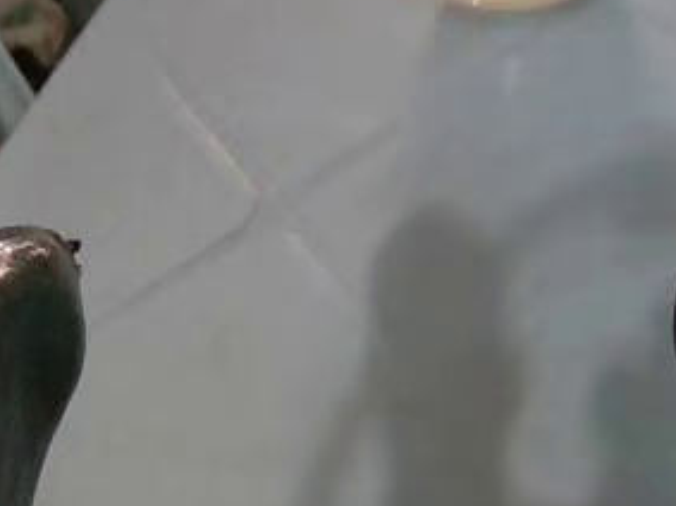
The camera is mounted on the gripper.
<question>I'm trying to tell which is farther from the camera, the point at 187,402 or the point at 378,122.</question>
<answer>The point at 378,122.</answer>
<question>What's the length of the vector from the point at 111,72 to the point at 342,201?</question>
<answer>11.0 cm.</answer>
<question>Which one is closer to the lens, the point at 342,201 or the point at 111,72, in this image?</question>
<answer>The point at 342,201.</answer>
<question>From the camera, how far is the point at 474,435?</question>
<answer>18.1 cm.</answer>
